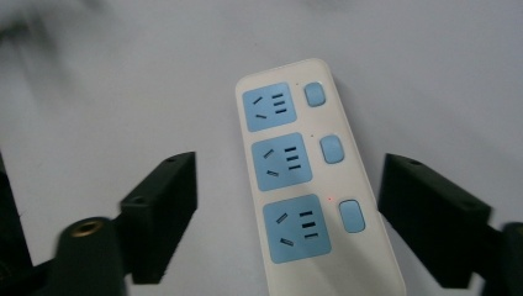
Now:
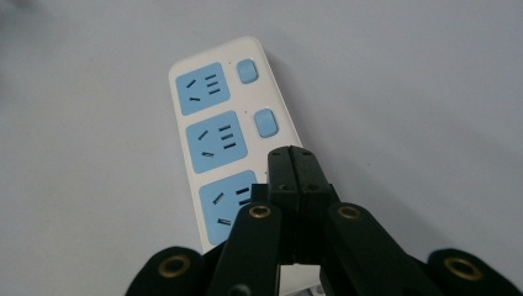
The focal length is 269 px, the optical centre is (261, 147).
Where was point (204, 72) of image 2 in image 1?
[271, 90]
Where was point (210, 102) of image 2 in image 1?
[276, 122]
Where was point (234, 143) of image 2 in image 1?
[300, 166]
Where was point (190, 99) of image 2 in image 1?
[256, 116]
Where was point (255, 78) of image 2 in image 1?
[323, 102]
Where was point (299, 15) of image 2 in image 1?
[362, 38]
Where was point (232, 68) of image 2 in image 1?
[299, 89]
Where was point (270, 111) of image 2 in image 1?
[337, 138]
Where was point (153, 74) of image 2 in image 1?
[213, 83]
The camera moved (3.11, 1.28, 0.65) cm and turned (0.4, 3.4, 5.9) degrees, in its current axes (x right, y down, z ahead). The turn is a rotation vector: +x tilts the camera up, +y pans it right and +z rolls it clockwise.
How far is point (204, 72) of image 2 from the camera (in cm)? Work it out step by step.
In image 1: (271, 90)
Lens distortion: small
Corrected for the turn = (271, 90) rotated by (-0.4, -3.4, -5.9) degrees = (249, 92)
Disparity in x = 249 - 204 = 45 px
Pixels from centre = 249 - 261 = -12 px
Depth = (focal length * move right - pixels from centre * move ahead) / disparity = (269 * 3.11 - (-12) * 0.65) / 45 = (836.59 - (-7.8)) / 45 = 844.39 / 45 = 18.8 cm
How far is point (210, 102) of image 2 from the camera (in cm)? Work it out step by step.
In image 1: (276, 122)
Lens distortion: small
Corrected for the turn = (276, 122) rotated by (-0.4, -3.4, -5.9) degrees = (257, 123)
Disparity in x = 257 - 210 = 47 px
Pixels from centre = 257 - 261 = -4 px
Depth = (focal length * move right - pixels from centre * move ahead) / disparity = (269 * 3.11 - (-4) * 0.65) / 47 = (836.59 - (-2.6)) / 47 = 839.19 / 47 = 17.9 cm
